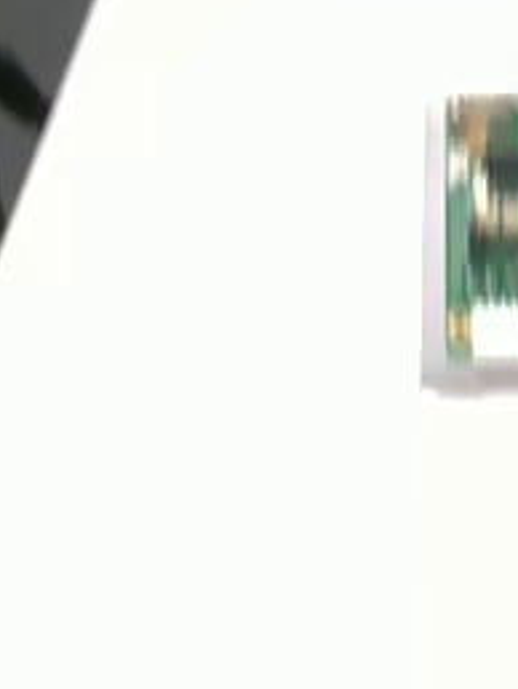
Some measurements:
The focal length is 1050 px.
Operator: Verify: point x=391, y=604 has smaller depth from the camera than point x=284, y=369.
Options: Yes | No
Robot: Yes
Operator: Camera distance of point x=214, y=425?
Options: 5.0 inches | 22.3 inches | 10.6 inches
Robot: 22.3 inches
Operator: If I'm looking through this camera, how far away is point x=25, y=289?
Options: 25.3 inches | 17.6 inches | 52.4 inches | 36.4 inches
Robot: 25.3 inches
